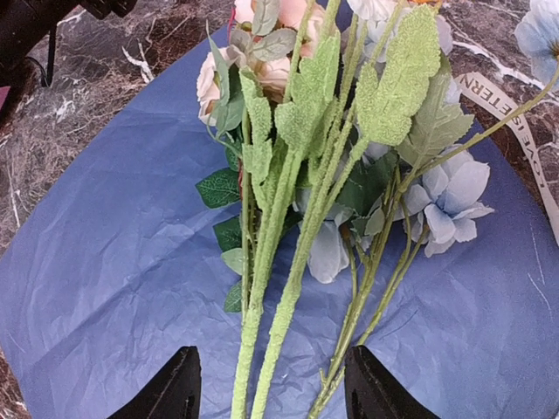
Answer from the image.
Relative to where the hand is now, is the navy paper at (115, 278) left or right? left
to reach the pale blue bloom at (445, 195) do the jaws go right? Yes
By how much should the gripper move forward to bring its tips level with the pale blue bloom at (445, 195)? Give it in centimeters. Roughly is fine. 8
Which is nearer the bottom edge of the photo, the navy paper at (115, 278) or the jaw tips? The jaw tips
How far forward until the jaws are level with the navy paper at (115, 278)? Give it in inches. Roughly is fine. 4
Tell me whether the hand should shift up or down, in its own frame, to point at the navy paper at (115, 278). down
